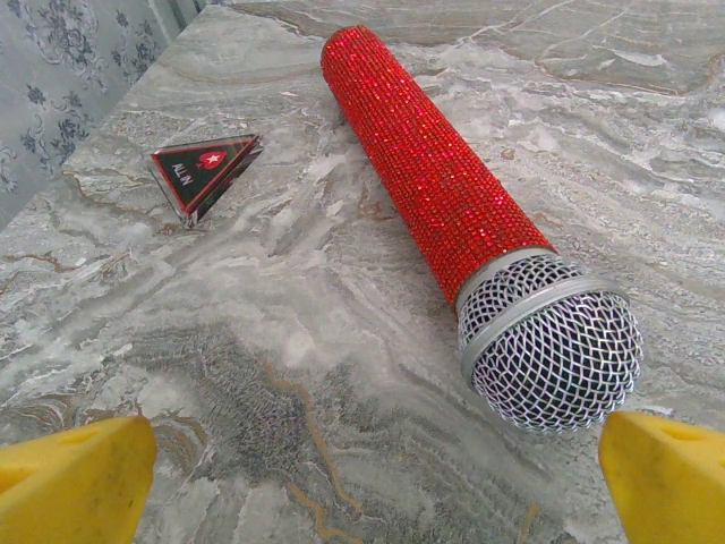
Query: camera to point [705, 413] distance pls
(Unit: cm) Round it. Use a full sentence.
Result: From the lens, point [705, 413] is about 14 centimetres away.
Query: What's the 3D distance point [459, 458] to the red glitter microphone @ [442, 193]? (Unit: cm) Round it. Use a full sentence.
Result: Point [459, 458] and the red glitter microphone @ [442, 193] sit about 9 centimetres from each other.
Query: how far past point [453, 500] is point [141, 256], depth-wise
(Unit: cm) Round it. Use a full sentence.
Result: The extra depth of point [141, 256] over point [453, 500] is 8 centimetres.
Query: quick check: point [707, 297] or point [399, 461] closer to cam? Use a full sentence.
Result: Looking at point [707, 297] and point [399, 461], what sits nearer the lens is point [399, 461].
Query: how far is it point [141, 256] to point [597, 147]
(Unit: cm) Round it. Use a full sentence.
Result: A string stretched from point [141, 256] to point [597, 147] would measure 23 centimetres.
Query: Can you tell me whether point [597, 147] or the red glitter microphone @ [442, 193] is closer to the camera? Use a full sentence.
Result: Between point [597, 147] and the red glitter microphone @ [442, 193], the one that comes first in depth is the red glitter microphone @ [442, 193].
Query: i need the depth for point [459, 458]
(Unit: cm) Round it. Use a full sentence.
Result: Point [459, 458] sits 14 centimetres from the camera.
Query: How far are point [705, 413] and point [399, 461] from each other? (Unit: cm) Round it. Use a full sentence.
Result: Taking depth into account, point [705, 413] and point [399, 461] are 10 centimetres apart.
